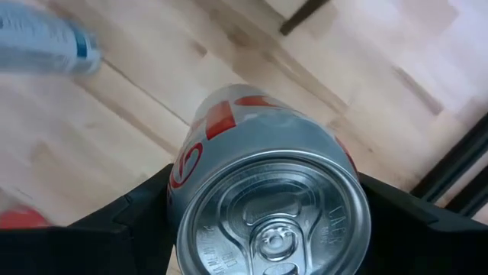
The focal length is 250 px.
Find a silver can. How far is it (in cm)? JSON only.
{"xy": [268, 209], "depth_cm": 6.9}
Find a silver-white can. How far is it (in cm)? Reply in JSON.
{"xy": [48, 46], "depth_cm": 20.8}
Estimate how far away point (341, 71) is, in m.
0.302
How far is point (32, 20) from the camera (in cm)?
19.3
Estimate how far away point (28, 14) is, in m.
0.193
